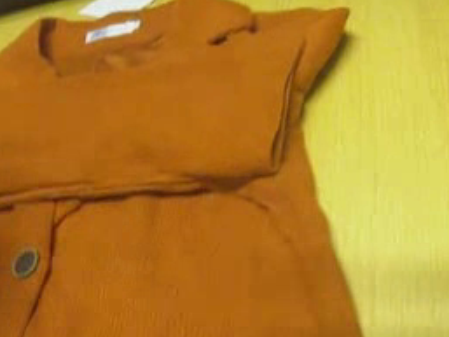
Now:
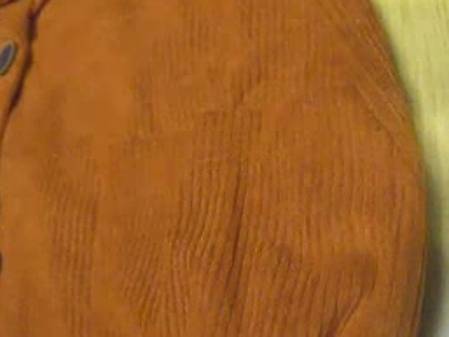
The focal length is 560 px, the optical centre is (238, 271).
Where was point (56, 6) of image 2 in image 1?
[77, 224]
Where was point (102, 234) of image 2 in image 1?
out of view
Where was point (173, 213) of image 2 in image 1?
out of view
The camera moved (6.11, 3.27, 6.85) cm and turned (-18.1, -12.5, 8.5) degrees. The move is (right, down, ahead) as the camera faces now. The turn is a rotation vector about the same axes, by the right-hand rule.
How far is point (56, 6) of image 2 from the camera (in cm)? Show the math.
Same point in image 1: (77, 224)
Lens distortion: too large to triangulate
Depth by eye ~ 26.5 cm
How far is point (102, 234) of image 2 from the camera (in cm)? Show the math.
Same point in image 1: out of view, so can't triangulate
Depth by eye ~ 20.8 cm
